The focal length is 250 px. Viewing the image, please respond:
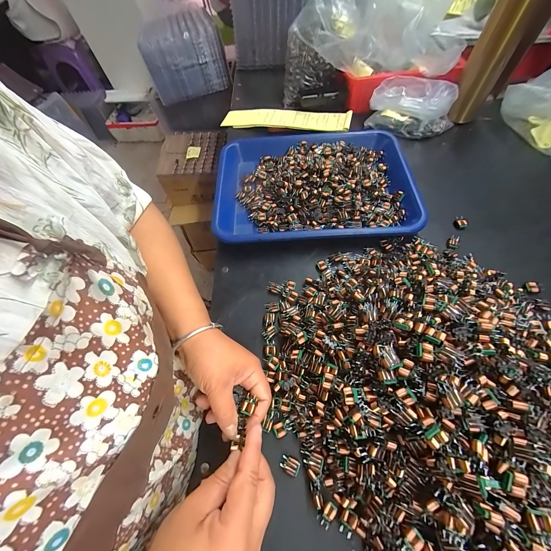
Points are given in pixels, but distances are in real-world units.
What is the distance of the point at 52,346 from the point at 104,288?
4.5cm

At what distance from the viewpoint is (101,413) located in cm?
16.5

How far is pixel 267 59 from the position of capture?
692mm

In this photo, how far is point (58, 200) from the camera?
6.87 inches

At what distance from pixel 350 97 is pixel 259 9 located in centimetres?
35.2

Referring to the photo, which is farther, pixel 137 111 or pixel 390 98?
pixel 137 111

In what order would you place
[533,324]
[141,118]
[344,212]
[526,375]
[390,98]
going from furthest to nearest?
[141,118], [390,98], [344,212], [533,324], [526,375]

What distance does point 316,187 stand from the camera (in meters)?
0.402

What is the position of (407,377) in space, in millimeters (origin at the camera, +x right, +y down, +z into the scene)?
(121, 94, 227)

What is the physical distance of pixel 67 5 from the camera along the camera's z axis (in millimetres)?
1397

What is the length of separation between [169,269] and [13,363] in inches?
6.63

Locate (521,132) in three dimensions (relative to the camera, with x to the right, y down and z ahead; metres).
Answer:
(0.486, -0.284, 0.490)

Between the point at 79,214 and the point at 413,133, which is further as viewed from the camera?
the point at 413,133

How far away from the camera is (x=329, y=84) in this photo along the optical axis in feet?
1.861

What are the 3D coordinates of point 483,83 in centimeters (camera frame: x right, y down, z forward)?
(40.2, -37.2, 47.7)

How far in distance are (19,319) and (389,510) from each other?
1.025 feet

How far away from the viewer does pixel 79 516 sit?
150 millimetres

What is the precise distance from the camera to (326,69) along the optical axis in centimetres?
53.9

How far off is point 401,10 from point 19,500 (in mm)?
854

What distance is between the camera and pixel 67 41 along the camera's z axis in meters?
1.528

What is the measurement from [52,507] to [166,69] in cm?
98.4

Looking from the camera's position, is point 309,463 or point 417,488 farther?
point 309,463

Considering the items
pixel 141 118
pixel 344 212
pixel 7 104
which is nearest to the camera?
pixel 7 104
